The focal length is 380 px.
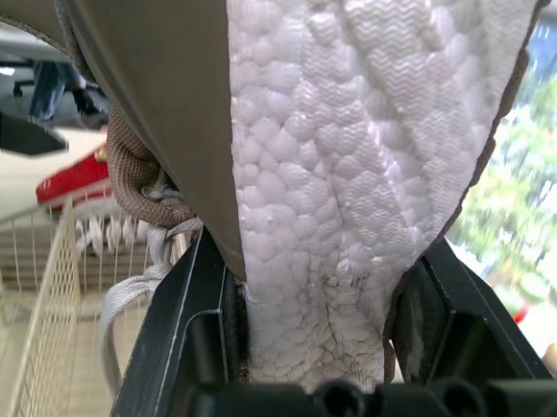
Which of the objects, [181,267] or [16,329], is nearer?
[181,267]

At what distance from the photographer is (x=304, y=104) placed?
60 mm

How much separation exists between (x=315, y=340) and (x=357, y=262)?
0.071ft

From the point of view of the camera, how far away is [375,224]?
0.060m

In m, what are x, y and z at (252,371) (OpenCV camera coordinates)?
(-0.005, 0.034, 0.077)

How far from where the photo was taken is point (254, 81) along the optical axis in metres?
0.062

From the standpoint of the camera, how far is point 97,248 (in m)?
0.347

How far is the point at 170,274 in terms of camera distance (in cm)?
6.7

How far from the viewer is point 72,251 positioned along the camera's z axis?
34.1 centimetres

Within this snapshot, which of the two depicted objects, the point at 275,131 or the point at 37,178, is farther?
the point at 37,178

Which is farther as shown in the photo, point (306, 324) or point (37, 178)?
point (37, 178)

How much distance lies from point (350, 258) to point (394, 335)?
25 mm

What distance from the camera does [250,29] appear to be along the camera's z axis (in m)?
0.064

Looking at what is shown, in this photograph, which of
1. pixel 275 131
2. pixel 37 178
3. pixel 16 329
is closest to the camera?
pixel 275 131

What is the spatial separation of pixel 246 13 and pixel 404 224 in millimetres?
44

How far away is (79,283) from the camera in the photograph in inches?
14.20

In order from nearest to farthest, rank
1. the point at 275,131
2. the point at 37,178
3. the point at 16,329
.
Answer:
the point at 275,131 < the point at 16,329 < the point at 37,178

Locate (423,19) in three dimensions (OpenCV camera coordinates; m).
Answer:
(0.025, -0.032, 0.063)

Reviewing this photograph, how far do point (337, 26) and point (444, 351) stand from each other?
0.058m

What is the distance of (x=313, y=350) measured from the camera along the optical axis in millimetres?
77

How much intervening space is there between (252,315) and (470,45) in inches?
2.45

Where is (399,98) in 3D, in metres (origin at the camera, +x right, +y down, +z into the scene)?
(0.020, -0.018, 0.062)
